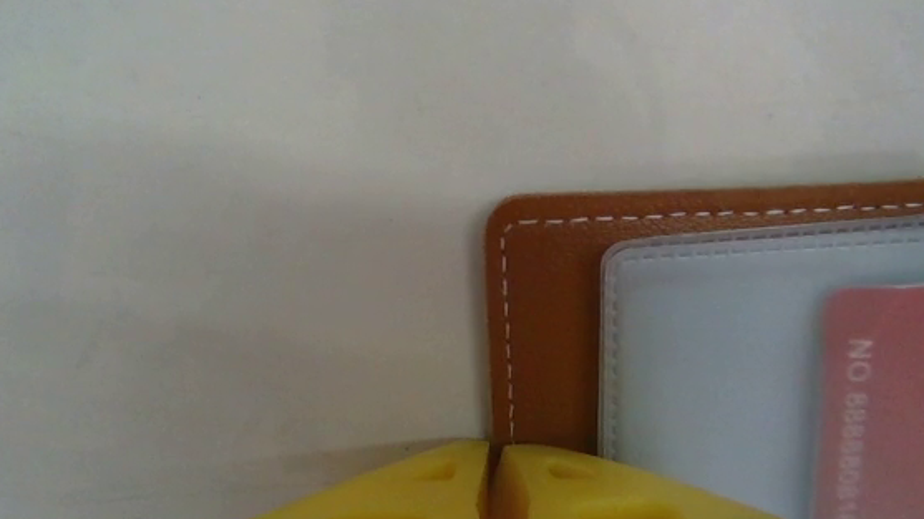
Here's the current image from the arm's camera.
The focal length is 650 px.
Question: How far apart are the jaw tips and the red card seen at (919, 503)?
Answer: approx. 56 millimeters

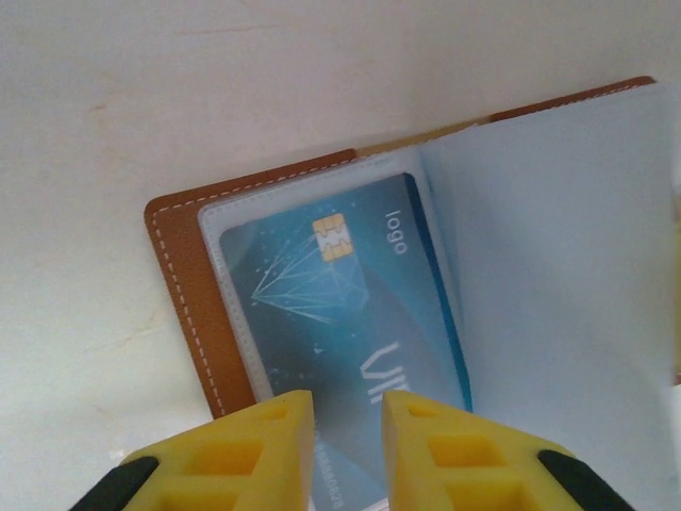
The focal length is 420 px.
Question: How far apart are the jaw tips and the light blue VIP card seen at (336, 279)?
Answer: approx. 34 millimeters

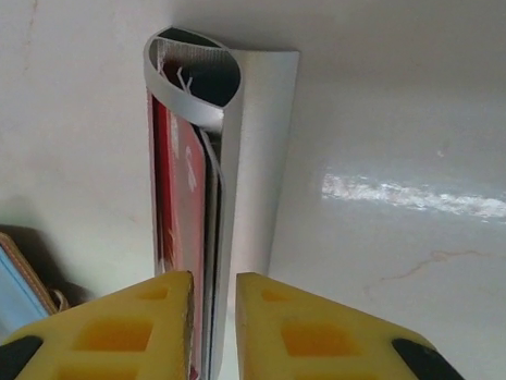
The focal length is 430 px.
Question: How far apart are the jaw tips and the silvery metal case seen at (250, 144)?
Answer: approx. 54 millimeters

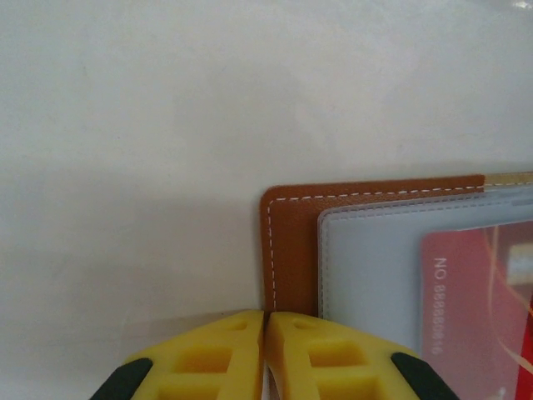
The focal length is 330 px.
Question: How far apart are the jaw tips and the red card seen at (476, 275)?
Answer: approx. 57 millimeters

